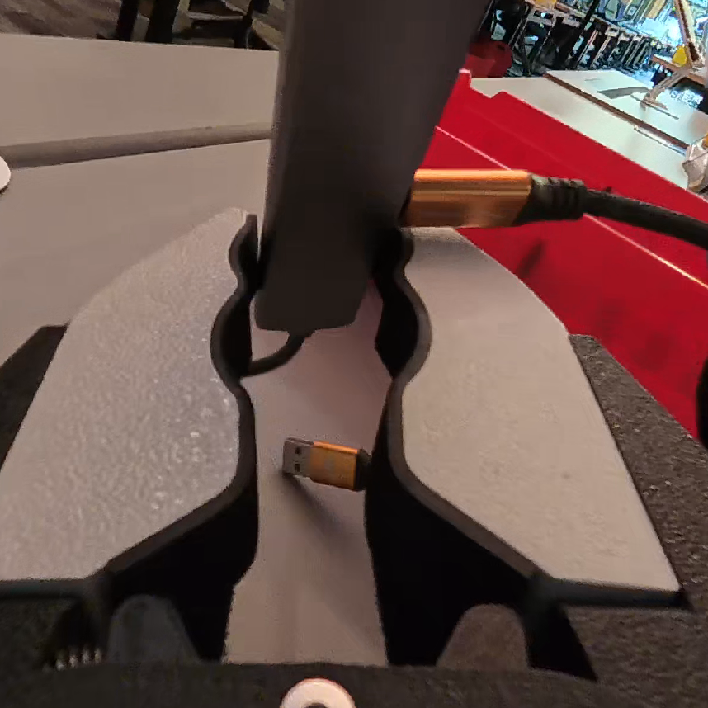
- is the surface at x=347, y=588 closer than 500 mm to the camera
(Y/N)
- Y
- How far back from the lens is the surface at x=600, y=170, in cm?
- About 48.6 cm.
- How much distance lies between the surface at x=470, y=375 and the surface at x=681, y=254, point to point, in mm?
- Straight line: 440 mm.
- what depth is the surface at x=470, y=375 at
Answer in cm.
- 8.9 cm or so.
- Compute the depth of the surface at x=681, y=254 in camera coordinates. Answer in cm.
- The surface at x=681, y=254 sits about 46.8 cm away.
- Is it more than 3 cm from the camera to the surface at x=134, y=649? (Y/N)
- Y
